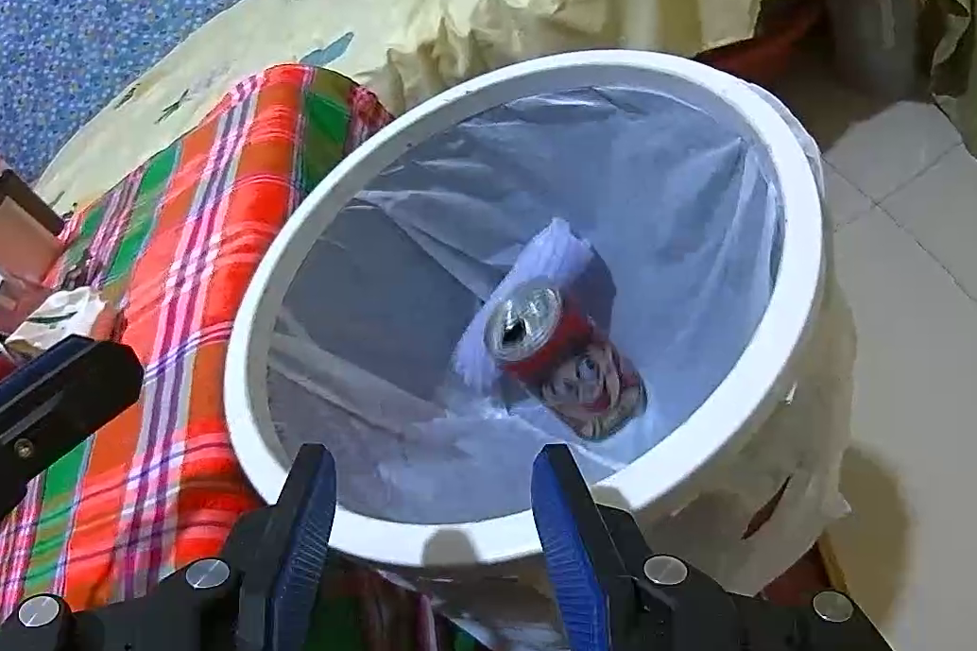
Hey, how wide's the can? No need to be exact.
5 cm

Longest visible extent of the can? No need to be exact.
9 cm

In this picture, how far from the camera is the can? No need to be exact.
28 cm

